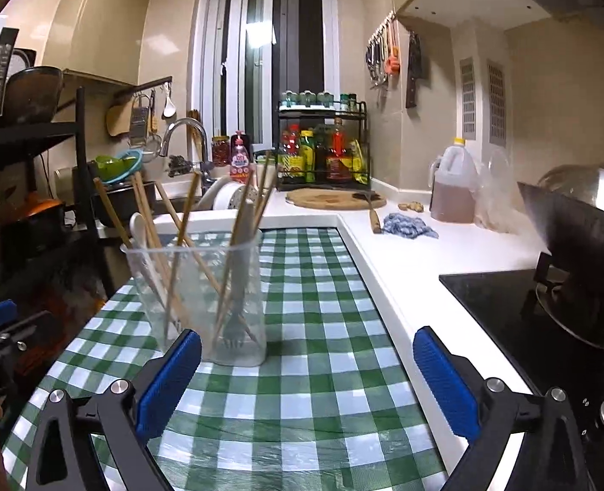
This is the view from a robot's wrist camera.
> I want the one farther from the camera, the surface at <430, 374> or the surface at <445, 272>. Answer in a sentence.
The surface at <445, 272> is the more distant one.
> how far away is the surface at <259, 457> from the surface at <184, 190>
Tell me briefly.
50.8 inches or so.
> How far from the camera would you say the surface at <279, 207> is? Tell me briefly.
Depth: 31.8 inches.
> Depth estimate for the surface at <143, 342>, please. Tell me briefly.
Roughly 11.9 inches.
